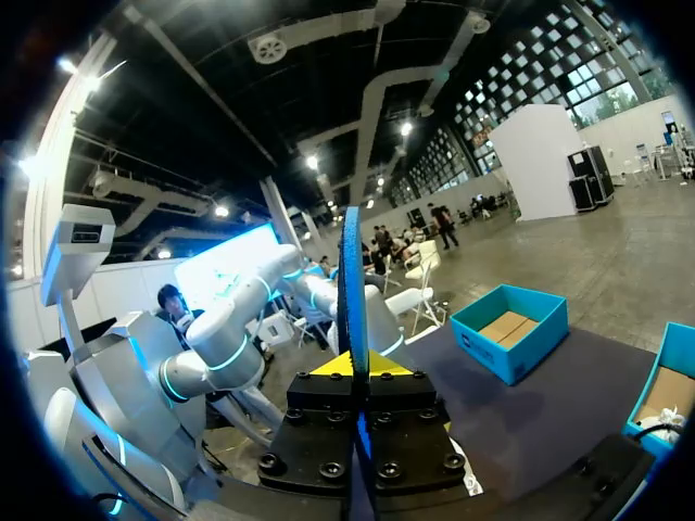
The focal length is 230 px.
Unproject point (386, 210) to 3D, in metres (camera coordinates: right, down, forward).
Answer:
(0.736, -1.806, 7.092)

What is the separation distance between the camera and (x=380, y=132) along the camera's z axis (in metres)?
6.012

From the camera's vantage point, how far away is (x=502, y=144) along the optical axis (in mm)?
4687

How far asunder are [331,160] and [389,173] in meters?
1.900

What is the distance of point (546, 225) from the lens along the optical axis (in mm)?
4035

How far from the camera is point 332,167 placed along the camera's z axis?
6658 mm

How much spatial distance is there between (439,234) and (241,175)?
595.8 cm

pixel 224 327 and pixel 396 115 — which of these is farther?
pixel 396 115

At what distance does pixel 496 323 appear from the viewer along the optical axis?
2.733 ft

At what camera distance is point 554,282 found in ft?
6.803

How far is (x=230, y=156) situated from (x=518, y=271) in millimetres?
6365

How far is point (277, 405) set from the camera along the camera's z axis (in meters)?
2.265

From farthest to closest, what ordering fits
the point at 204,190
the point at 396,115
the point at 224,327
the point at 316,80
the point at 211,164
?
the point at 396,115
the point at 204,190
the point at 211,164
the point at 316,80
the point at 224,327

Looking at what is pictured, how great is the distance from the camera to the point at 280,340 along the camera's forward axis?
4.573 metres

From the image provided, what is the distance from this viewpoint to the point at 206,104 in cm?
281.5

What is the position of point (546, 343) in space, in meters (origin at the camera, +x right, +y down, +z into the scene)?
(0.569, 0.238, 0.508)

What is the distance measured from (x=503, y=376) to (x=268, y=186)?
6597 millimetres

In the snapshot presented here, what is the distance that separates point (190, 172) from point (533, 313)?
6.172m

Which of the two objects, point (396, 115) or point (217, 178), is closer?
point (217, 178)

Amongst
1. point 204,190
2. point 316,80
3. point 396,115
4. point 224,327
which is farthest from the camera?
point 396,115

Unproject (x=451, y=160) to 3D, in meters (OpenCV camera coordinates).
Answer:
(2.875, -3.477, 6.477)

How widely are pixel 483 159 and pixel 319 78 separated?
525.4 centimetres

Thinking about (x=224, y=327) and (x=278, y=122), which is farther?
(x=278, y=122)
